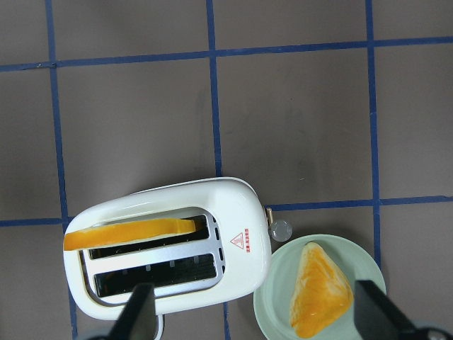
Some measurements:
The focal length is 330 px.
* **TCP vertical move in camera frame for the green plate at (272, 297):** down
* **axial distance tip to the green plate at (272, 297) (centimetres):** 34.0
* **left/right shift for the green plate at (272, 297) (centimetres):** right by 5.7
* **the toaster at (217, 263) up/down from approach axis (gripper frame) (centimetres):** down by 5.8
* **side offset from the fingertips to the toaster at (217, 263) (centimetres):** left by 2.4
